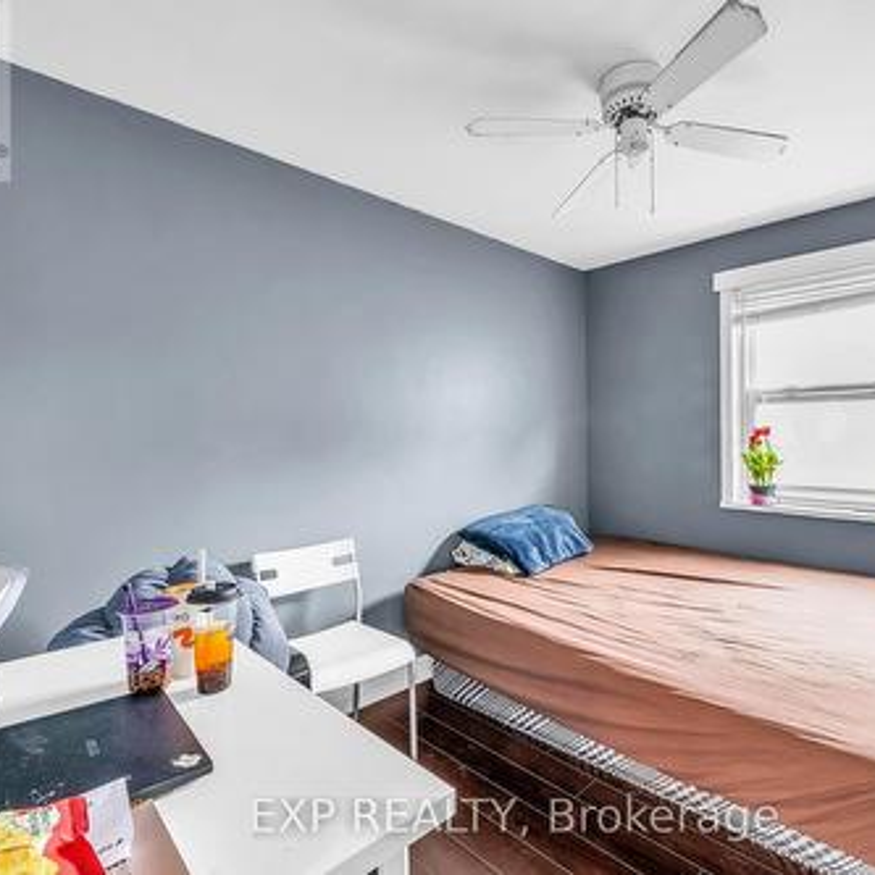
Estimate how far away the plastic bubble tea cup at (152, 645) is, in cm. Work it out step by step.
Edge pixels: (148, 599), (148, 694)
True span ≈ 17.7 cm
Span in the image = 694 − 599 = 95 px
Focal length ≈ 560 px
Depth = focal length × true span ÷ span in the image = 560 × 17.7 ÷ 95 = 104.3 cm
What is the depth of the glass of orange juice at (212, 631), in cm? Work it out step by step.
Edge pixels: (212, 581), (212, 694)
True span ≈ 22.0 cm
Span in the image = 694 − 581 = 113 px
Depth = focal length × true span ÷ span in the image = 560 × 22.0 ÷ 113 = 109.0 cm
